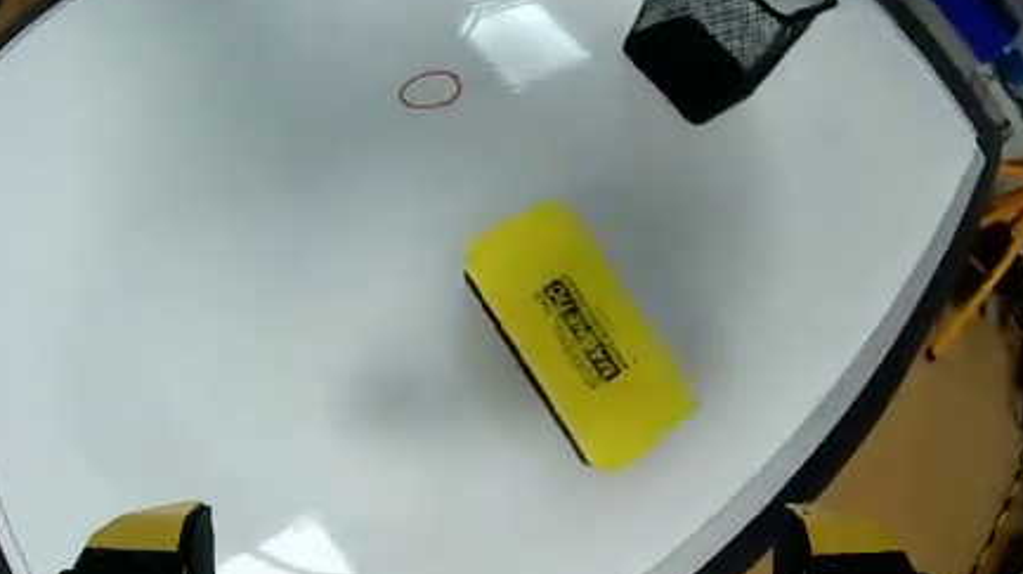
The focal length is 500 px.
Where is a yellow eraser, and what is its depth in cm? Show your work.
Location: (615, 388)
Opposite edges: (507, 221), (652, 445)
Size in the image = √((652 − 507)² + (445 − 221)²) = 267 px
True size ≈ 10.8 cm
Depth = focal length × true size ÷ size in the image = 500 × 10.8 ÷ 267 = 20.2 cm
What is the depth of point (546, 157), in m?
0.245
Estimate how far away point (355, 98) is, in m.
0.244
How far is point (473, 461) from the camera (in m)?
0.202
